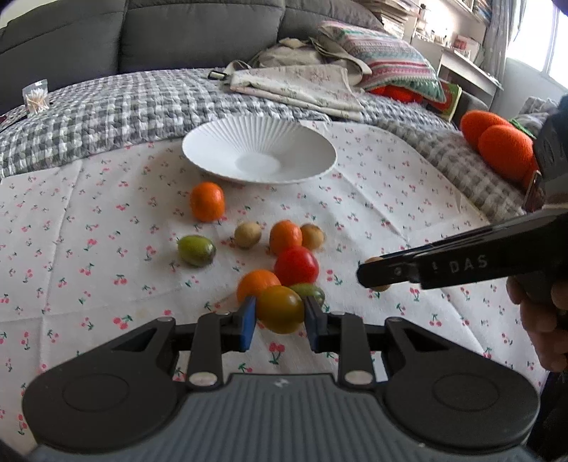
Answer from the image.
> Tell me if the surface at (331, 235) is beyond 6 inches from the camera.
Yes.
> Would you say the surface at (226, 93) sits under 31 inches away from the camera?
Yes.
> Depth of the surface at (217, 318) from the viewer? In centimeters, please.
10.0 centimeters.
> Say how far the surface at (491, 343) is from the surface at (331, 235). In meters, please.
0.227 meters.
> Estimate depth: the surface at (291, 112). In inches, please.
19.3 inches.
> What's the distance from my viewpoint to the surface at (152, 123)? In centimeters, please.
38.3 centimeters.
